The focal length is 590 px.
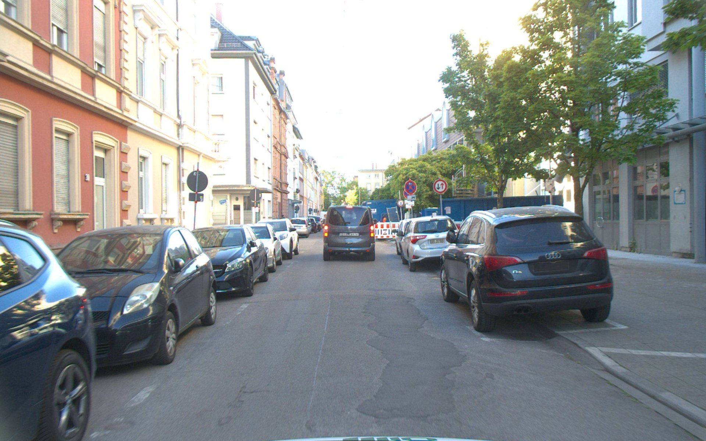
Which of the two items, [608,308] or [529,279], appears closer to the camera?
[529,279]

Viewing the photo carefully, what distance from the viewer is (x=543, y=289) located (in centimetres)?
775

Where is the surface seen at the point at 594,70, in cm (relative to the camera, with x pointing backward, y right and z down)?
(-1418, 562, -332)

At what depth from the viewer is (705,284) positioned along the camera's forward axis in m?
11.3

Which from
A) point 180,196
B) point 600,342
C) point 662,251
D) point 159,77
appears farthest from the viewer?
point 180,196

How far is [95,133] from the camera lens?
15338 mm

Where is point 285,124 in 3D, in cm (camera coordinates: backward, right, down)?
(-6460, -797, -965)

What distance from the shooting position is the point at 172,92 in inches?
884

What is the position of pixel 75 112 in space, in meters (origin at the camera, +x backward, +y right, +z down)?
(-14.28, -6.80, -2.39)

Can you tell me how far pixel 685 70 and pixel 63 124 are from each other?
17187 millimetres

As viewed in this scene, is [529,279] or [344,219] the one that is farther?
[344,219]

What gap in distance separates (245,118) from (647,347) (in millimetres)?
37911

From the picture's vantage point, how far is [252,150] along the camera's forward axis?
142ft

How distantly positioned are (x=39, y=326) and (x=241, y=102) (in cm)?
3987

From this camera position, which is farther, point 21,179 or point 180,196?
point 180,196

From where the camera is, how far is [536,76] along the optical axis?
1470cm

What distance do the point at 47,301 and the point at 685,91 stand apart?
61.2 ft

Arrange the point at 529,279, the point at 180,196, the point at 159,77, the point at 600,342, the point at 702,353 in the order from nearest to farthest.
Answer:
1. the point at 702,353
2. the point at 600,342
3. the point at 529,279
4. the point at 159,77
5. the point at 180,196

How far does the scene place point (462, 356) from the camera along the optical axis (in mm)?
6727

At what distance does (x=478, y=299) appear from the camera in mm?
8490

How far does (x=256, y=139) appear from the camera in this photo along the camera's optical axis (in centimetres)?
4614

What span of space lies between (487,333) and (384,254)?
16008 mm

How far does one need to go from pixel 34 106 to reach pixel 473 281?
9636 mm
